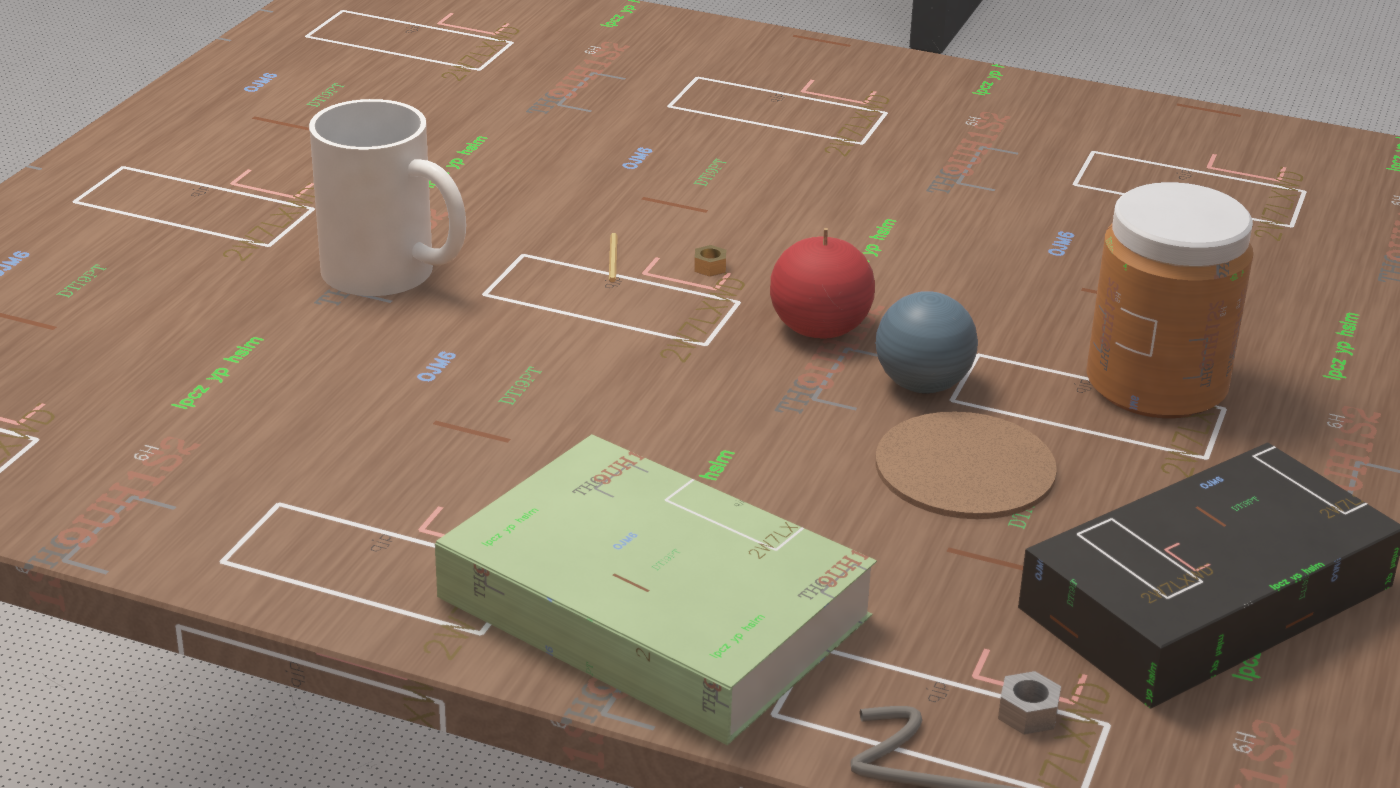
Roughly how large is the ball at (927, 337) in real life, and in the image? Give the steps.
True size ≈ 5.6 cm
Edge pixels: (927, 291), (927, 392)
Size in the image = 392 - 291 = 101 px
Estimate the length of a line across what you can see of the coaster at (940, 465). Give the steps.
True size ≈ 9.6 cm
Edge pixels: (876, 465), (1055, 465)
Size in the image = 1055 - 876 = 179 px
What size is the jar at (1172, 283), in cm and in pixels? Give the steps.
True size ≈ 13.0 cm
Edge pixels: (1150, 416), (1189, 184)
Size in the image = √((1189 - 1150)² + (416 - 184)²) = 235 px
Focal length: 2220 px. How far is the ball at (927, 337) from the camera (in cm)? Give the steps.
Distance = focal length · true size / size in the image = 2220 · 5.6 / 101 = 123.1 cm
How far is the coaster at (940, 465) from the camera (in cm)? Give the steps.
Distance = focal length · true size / size in the image = 2220 · 9.6 / 179 = 119.1 cm
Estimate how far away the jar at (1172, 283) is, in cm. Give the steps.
Distance = focal length · true size / size in the image = 2220 · 13.0 / 235 = 122.8 cm
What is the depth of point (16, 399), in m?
1.22
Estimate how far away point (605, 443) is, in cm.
113.4
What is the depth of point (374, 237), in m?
1.30
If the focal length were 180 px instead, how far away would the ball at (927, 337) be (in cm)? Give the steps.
Distance = focal length · true size / size in the image = 180 · 5.6 / 101 = 10.0 cm
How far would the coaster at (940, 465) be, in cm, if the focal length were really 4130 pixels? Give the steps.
Distance = focal length · true size / size in the image = 4130 · 9.6 / 179 = 221.5 cm
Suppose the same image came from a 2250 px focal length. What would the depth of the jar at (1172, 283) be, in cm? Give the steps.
Distance = focal length · true size / size in the image = 2250 · 13.0 / 235 = 124.5 cm
